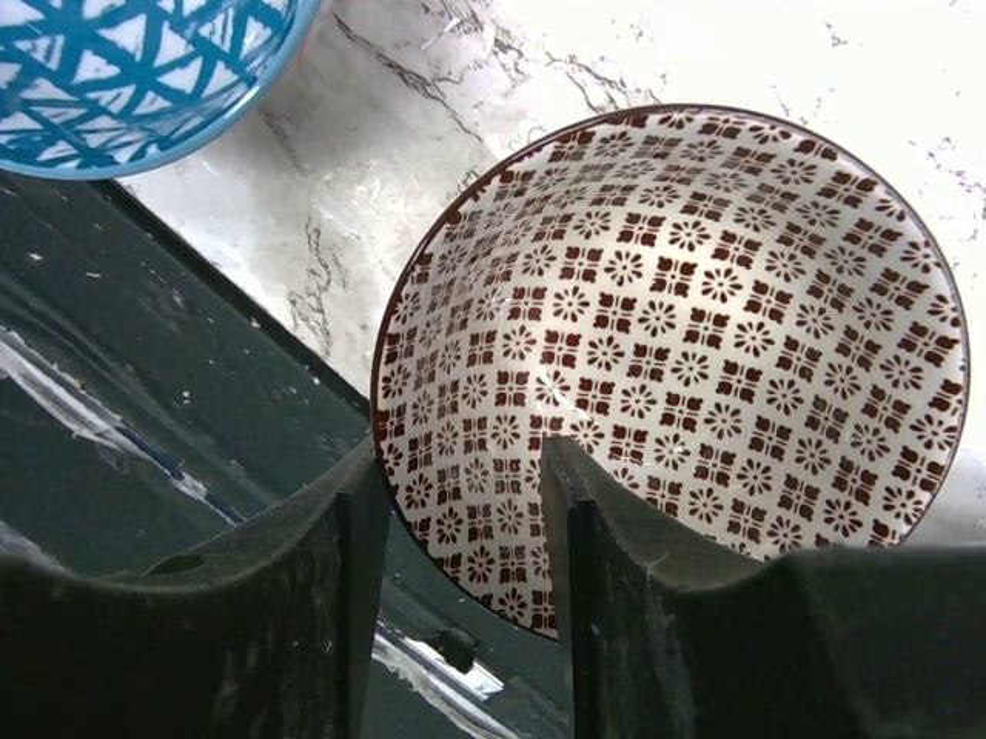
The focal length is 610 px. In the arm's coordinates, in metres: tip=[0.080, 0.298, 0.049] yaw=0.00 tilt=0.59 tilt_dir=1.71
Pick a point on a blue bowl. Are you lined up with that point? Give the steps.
Blue bowl: at (114, 85)
Where the gripper would land: (468, 446)
Offset right in the picture ≈ -0.084 m
Offset up in the picture ≈ 0.085 m
Picture right, in the arm's axes = (cos(yaw), sin(yaw)) = (cos(0.00), sin(0.00)) = (1.000, 0.000)
Picture up, in the arm's axes = (-sin(yaw), cos(yaw)) = (0.000, 1.000)
Move = offset right · picture right + offset up · picture up = -0.084 · (1.000, 0.000) + 0.085 · (0.000, 1.000) = (-0.084, 0.085) m
Goal = tip + move = (0.080, 0.298) + (-0.084, 0.085) = (-0.004, 0.383) m
Distance to move = √((-0.084)² + 0.085²) = 0.120 m
Lined up (within 0.02 m)? 0.120 ≥ 0.02, so no
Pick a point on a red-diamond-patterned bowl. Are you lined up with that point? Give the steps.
Red-diamond-patterned bowl: at (686, 288)
Where the gripper would land: (468, 446)
Offset right in the picture ≈ 0.054 m
Offset up in the picture ≈ 0.036 m
Picture right, in the arm's axes = (cos(yaw), sin(yaw)) = (cos(0.00), sin(0.00)) = (1.000, 0.000)
Picture up, in the arm's axes = (-sin(yaw), cos(yaw)) = (0.000, 1.000)
Move = offset right · picture right + offset up · picture up = 0.054 · (1.000, 0.000) + 0.036 · (0.000, 1.000) = (0.054, 0.036) m
Goal = tip + move = (0.080, 0.298) + (0.054, 0.036) = (0.134, 0.334) m
Distance to move = √(0.054² + 0.036²) = 0.065 m
Lined up (within 0.02 m)? 0.065 ≥ 0.02, so no
